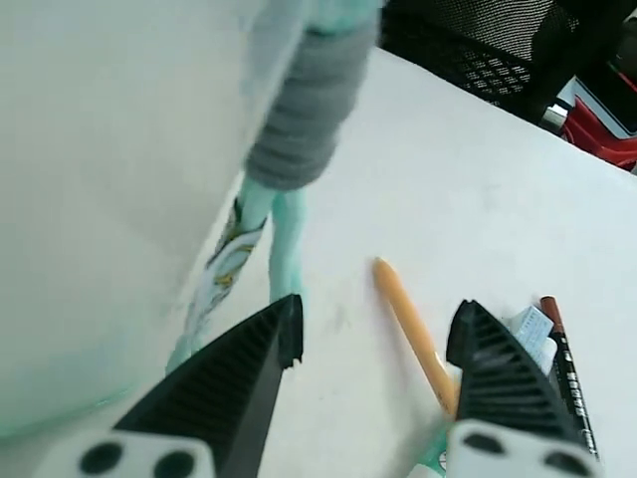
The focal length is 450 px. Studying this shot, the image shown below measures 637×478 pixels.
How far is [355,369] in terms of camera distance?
227mm

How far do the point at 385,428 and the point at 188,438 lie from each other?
15.8cm

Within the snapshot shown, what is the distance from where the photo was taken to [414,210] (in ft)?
0.980

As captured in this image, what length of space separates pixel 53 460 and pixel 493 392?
3.59 inches

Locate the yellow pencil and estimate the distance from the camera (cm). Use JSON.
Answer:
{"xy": [413, 334], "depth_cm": 23.7}

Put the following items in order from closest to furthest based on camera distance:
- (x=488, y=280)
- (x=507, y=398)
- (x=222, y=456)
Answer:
(x=222, y=456), (x=507, y=398), (x=488, y=280)

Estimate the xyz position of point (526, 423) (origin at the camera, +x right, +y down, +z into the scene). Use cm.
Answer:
(4.4, 4.1, 10.0)

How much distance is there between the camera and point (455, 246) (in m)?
0.293

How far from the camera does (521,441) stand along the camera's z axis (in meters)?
0.092

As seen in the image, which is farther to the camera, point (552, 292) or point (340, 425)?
point (552, 292)

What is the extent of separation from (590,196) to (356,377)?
0.875 feet

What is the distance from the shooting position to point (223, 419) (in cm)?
8.4

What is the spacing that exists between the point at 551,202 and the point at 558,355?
5.40 inches

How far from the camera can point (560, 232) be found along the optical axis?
1.091 ft

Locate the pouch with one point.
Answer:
(100, 199)

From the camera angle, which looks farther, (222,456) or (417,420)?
(417,420)

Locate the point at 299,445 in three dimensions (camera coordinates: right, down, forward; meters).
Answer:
(-0.013, 0.092, 0.200)

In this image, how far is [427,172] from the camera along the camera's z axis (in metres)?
0.322

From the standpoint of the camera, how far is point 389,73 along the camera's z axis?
369 millimetres
